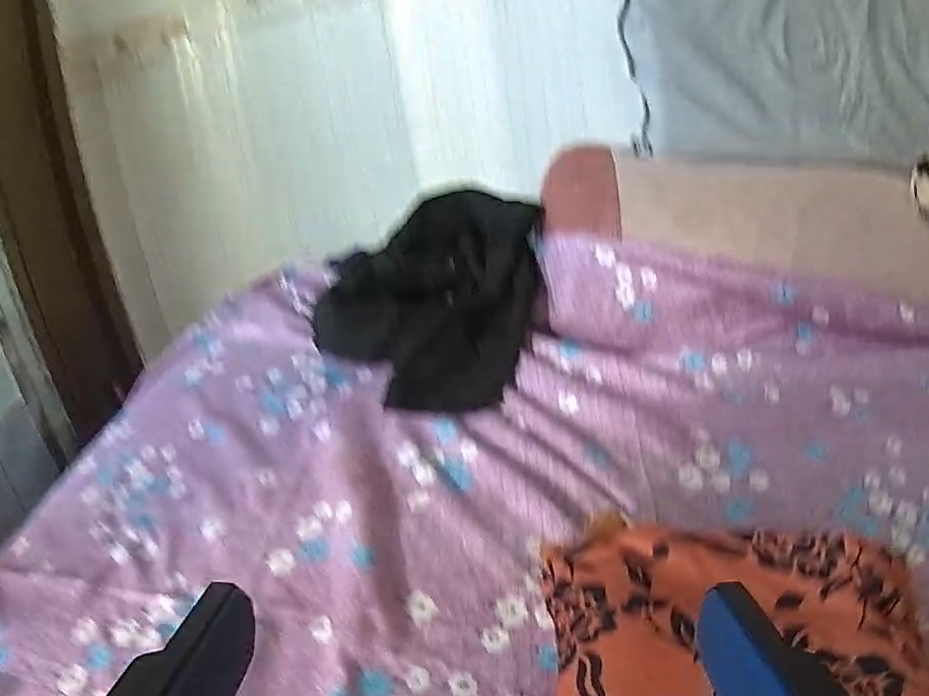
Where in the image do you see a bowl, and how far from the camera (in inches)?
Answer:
no bowl visible
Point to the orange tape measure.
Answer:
orange tape measure not visible
